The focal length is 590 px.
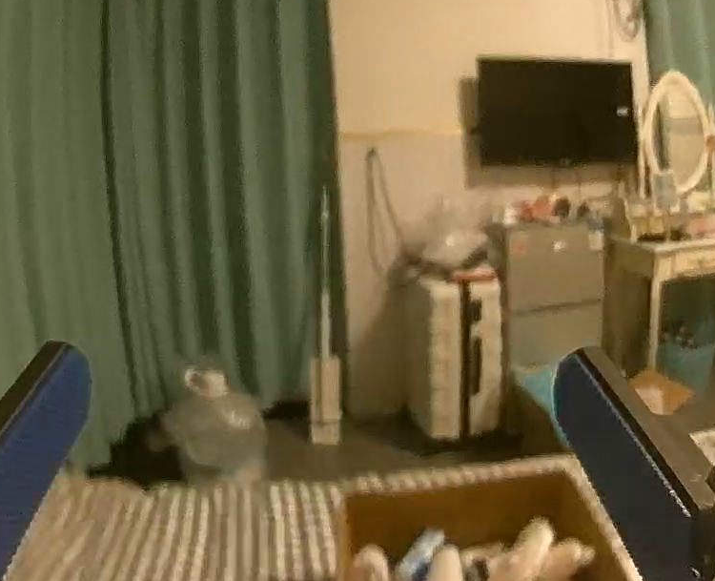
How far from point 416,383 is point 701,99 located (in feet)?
5.798

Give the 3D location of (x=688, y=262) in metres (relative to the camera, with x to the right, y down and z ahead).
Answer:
(1.265, -0.056, 2.000)

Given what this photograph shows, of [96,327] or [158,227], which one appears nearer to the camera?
[96,327]

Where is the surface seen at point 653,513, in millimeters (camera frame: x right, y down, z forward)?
(45, 36, 78)

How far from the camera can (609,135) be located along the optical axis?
2.252 m

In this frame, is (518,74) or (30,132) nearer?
(30,132)

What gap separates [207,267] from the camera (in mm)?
2269

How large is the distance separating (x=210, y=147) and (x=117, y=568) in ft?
6.171

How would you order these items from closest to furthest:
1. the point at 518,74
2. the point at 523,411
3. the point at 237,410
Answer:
1. the point at 237,410
2. the point at 523,411
3. the point at 518,74

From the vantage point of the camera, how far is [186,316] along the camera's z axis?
2285 millimetres

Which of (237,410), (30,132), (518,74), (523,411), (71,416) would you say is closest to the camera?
(71,416)

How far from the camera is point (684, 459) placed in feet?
0.252

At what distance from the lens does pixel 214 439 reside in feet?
5.446

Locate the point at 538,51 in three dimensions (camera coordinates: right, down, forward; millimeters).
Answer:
(763, -953, 2206)

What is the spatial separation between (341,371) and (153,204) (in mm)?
1000

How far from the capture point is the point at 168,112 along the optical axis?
2128mm

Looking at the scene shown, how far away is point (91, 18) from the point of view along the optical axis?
185.6 centimetres

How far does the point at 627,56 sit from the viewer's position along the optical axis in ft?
7.396

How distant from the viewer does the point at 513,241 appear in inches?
77.01

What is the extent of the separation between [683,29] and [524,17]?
0.799 m

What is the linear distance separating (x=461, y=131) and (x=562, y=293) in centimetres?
75.3

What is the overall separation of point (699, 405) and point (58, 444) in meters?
2.484
